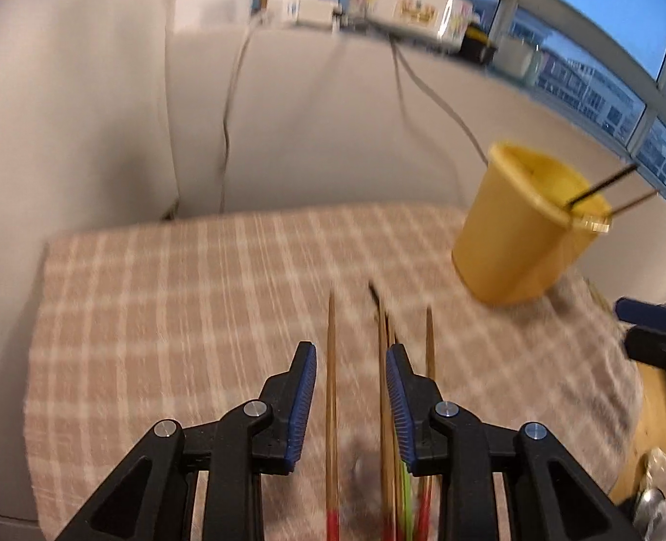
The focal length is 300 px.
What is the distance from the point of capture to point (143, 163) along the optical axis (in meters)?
0.40

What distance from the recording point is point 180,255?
11.83 inches

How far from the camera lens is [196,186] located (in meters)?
0.49

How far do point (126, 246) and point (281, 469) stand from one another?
13.07 inches

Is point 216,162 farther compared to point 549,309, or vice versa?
point 216,162

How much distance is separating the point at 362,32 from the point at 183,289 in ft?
1.73

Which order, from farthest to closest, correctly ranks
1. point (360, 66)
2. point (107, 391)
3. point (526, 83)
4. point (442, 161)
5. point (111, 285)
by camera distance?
point (526, 83) > point (442, 161) > point (360, 66) > point (111, 285) > point (107, 391)

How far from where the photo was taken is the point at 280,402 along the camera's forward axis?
85 mm

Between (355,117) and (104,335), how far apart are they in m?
0.40

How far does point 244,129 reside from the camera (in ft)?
1.33

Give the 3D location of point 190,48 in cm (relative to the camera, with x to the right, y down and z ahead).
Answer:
(-21.0, -31.9, 30.7)

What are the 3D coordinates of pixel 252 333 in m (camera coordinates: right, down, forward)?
(-0.073, 0.056, 0.260)

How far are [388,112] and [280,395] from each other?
382 mm

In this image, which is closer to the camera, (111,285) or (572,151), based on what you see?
(111,285)

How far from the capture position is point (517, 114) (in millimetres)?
316

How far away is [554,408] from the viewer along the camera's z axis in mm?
241

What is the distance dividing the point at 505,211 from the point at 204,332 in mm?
279

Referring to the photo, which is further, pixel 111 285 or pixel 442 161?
pixel 442 161

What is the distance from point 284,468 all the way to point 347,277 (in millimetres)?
261

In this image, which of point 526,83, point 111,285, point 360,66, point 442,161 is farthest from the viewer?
point 526,83

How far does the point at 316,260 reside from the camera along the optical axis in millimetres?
329

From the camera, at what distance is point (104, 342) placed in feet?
0.72

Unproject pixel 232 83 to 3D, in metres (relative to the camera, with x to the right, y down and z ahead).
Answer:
(-0.146, -0.265, 0.350)
